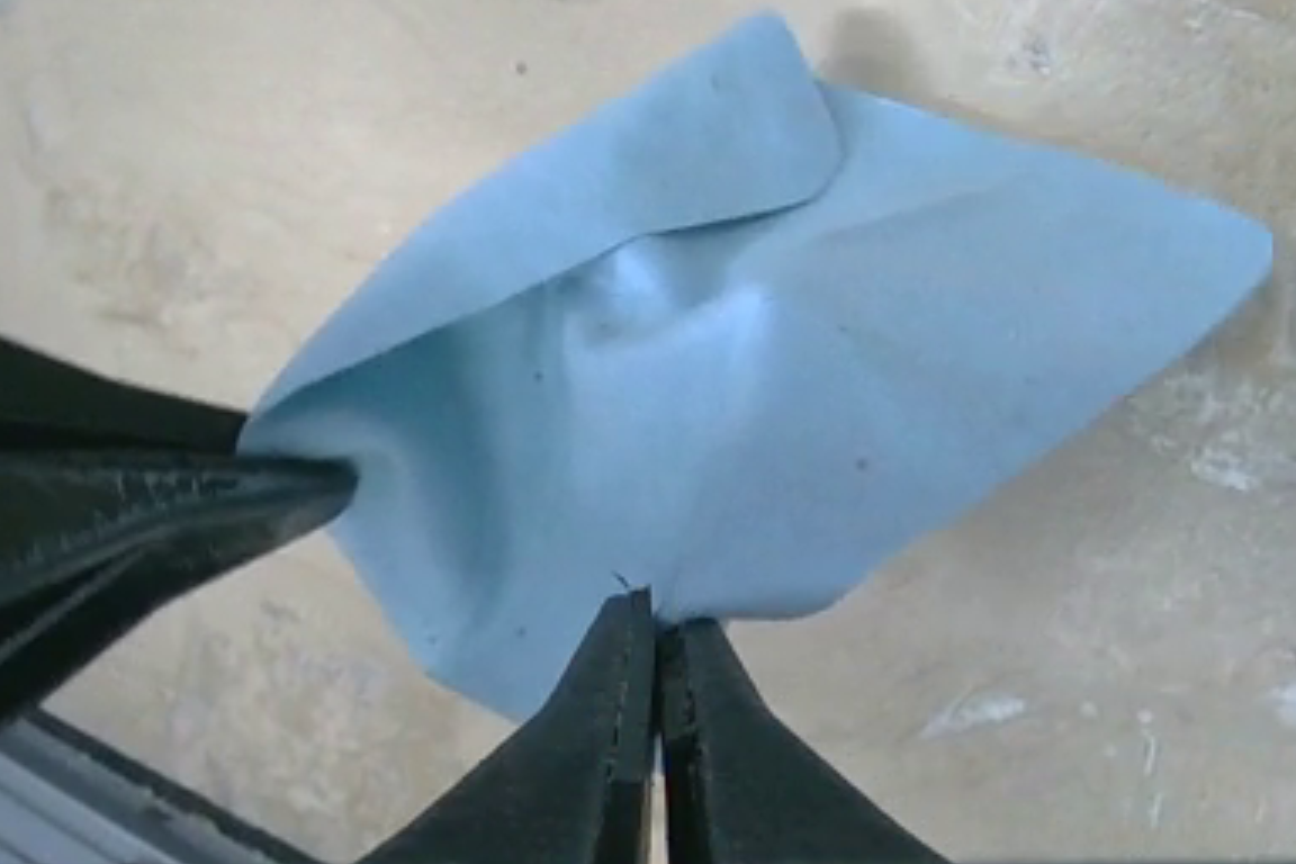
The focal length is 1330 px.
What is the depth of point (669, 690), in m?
0.121
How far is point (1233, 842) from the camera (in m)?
0.227
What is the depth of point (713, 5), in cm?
24.5
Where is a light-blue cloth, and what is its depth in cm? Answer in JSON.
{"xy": [906, 339], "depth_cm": 16.6}
